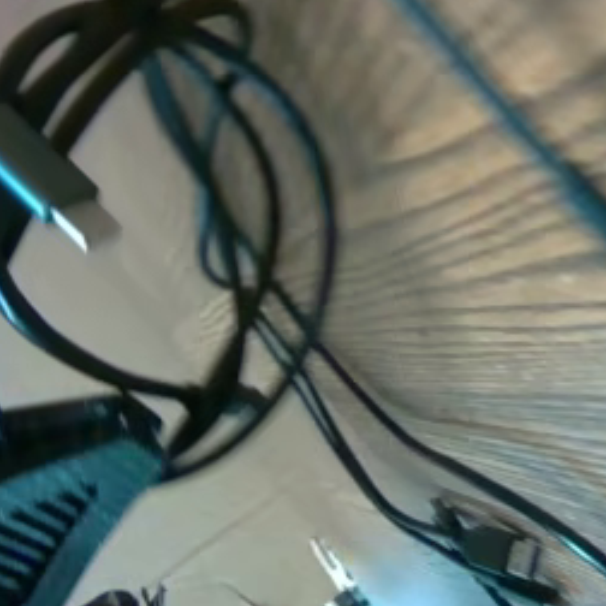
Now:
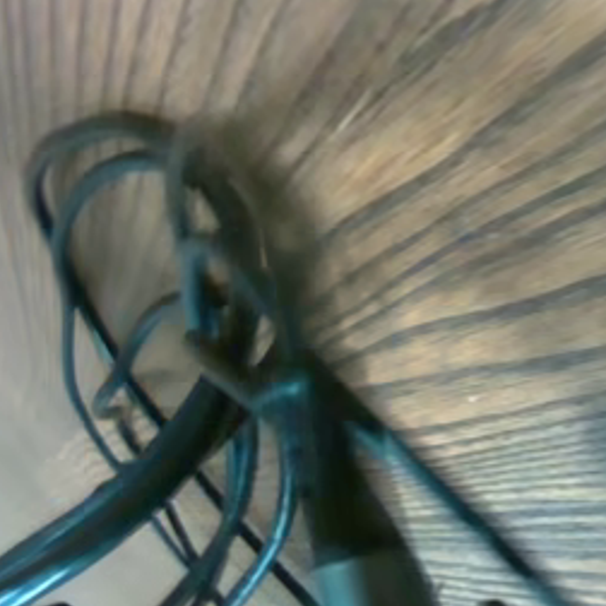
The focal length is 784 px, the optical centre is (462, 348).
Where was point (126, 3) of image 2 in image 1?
out of view
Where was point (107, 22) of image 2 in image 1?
out of view
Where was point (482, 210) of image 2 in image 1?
out of view
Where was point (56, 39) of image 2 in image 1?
out of view
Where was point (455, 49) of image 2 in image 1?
out of view
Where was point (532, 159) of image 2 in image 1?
out of view
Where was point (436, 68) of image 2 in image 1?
out of view
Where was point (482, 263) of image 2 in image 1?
out of view
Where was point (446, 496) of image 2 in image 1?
out of view
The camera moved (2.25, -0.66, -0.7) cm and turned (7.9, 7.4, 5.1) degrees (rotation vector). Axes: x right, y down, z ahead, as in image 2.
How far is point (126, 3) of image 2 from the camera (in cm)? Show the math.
Match in image 1: out of view, so can't triangulate
Depth by eye ~ 13.5 cm
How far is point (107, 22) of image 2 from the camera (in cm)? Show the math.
Match in image 1: out of view, so can't triangulate
Depth by eye ~ 14.3 cm
